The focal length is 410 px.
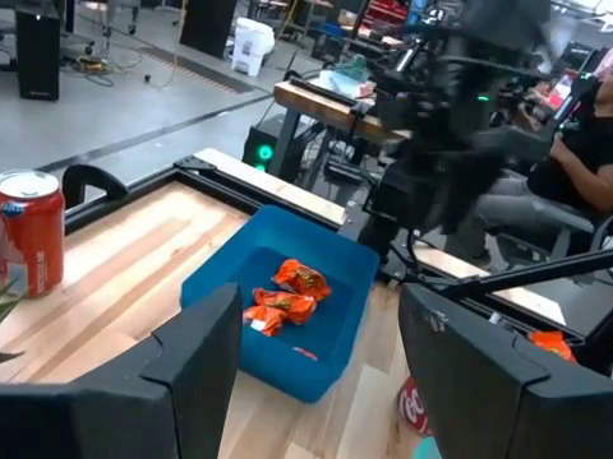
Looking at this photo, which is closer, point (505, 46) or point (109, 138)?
point (505, 46)

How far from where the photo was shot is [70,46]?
3.698m

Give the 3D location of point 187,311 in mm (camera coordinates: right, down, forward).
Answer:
(-24, 17, 83)

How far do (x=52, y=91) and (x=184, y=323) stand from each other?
3545 millimetres

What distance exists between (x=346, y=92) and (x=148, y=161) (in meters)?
1.479

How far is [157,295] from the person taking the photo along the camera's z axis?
0.488m

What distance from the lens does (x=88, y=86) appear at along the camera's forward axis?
11.281 feet

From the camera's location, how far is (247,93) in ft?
15.715

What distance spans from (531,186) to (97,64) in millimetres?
3780

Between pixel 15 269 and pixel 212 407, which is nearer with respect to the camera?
pixel 212 407

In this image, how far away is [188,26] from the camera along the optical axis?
5.342 meters

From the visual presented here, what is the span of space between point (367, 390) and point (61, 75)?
397.0cm

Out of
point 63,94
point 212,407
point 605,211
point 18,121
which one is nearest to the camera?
point 212,407

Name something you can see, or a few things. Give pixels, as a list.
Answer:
- person (603, 121)

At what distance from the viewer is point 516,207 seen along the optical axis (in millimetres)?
1812

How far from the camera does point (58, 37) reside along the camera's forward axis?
2.750m

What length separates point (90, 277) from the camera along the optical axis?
47.5cm

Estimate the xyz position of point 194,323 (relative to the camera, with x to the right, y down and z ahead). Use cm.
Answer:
(-2.1, 1.8, 7.8)
